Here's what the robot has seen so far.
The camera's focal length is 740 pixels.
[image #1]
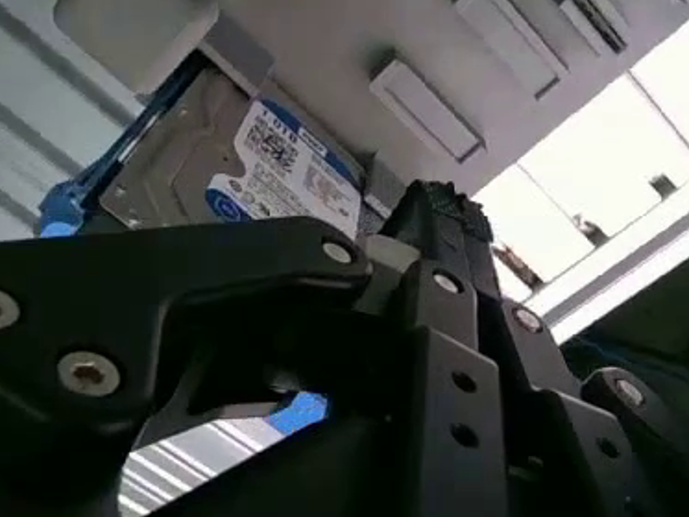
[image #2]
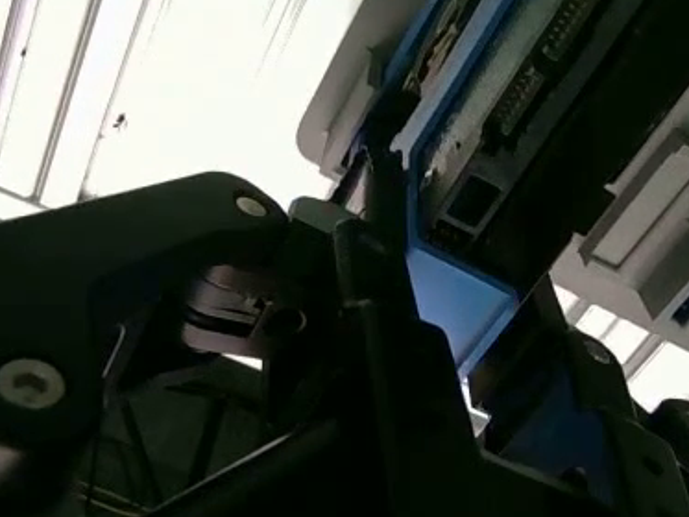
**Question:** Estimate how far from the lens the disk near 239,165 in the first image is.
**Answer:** Roughly 252 millimetres.

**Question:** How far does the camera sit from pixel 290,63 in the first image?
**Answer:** Roughly 314 millimetres.

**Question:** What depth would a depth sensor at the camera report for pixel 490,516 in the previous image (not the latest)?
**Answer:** Roughly 71 millimetres.

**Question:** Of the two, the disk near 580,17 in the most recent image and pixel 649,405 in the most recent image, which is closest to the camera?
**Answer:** The disk near 580,17 in the most recent image.

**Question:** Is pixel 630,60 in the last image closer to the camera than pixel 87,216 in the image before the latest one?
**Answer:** Yes.

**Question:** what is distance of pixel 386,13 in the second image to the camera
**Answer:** Roughly 247 millimetres.

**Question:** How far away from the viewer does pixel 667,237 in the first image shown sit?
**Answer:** Roughly 355 millimetres.

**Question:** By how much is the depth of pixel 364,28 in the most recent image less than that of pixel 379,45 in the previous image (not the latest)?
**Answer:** 57 millimetres.

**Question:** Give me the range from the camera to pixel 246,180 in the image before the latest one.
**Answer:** Roughly 249 millimetres.

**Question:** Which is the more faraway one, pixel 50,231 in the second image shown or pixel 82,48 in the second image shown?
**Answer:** Pixel 82,48 in the second image shown.

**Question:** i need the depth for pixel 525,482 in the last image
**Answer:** Roughly 87 millimetres.

